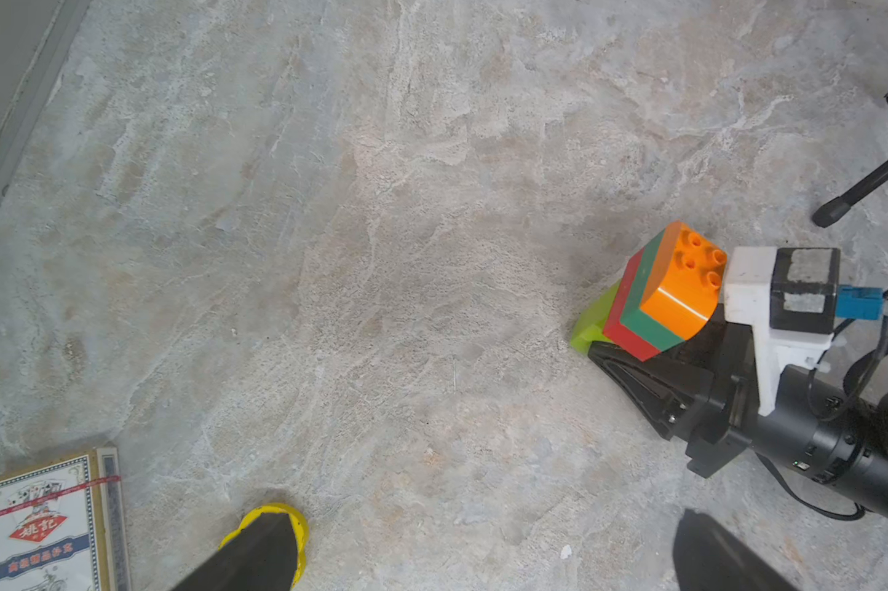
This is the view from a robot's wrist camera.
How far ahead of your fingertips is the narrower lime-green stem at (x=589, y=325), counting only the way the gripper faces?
approximately 7.4 in

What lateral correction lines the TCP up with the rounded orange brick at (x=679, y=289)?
right by 3.9 in

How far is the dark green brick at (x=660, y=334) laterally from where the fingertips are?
right by 3.8 in

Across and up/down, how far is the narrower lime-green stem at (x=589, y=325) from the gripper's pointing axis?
right by 2.8 in, then down by 2.4 in

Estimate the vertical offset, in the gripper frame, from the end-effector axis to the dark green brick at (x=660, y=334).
down by 1.3 in

